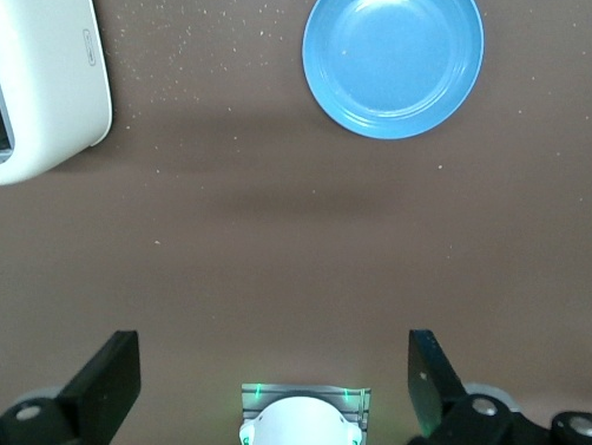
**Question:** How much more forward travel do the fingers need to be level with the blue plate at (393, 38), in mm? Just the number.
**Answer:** 365

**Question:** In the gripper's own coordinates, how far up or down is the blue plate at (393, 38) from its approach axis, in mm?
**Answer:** 175 up

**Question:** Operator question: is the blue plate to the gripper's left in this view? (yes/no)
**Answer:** no

